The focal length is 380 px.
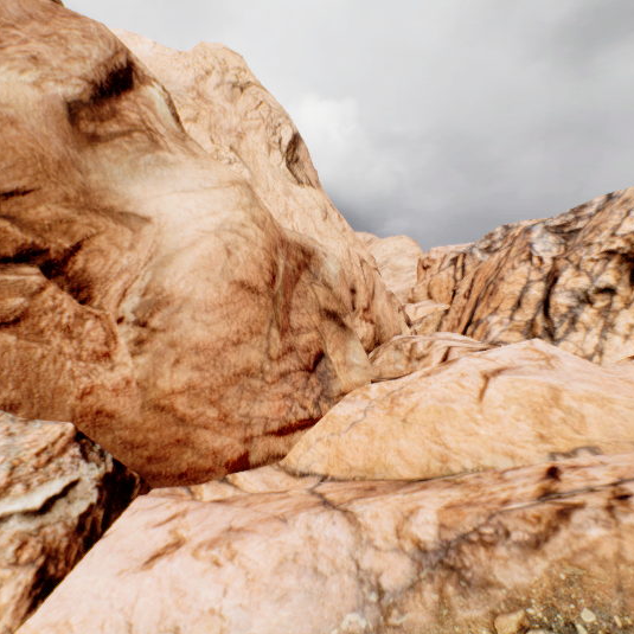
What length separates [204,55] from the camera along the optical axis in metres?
16.9

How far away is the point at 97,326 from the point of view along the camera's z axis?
7250 mm

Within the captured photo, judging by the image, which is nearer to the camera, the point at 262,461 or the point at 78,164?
the point at 78,164

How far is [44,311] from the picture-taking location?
6.92 m

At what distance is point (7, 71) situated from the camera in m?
7.51

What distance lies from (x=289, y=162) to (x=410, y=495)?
14900 millimetres

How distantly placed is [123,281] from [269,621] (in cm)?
620

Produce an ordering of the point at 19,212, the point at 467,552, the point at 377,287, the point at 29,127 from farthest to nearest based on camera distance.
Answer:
the point at 377,287
the point at 29,127
the point at 19,212
the point at 467,552

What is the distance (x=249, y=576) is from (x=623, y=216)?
23.0 meters

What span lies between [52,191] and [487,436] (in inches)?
384

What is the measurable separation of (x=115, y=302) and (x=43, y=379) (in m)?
1.76

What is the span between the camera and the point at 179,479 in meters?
8.59

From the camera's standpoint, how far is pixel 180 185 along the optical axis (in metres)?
8.80

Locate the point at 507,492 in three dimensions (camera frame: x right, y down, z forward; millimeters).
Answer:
(2733, 2500, 5299)

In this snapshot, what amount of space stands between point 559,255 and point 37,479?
2464 cm

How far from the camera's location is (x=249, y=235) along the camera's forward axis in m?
8.86

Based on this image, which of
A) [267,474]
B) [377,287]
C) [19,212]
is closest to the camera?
[19,212]

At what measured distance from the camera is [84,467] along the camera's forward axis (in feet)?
23.2

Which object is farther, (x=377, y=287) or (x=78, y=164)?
(x=377, y=287)

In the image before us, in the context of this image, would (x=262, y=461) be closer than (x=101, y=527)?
No

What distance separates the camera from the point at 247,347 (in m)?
8.56

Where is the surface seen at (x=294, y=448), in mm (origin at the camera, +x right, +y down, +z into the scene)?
(-545, 3331, 9700)

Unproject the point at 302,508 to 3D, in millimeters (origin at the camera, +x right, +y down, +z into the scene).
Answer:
(-237, 3455, 6895)
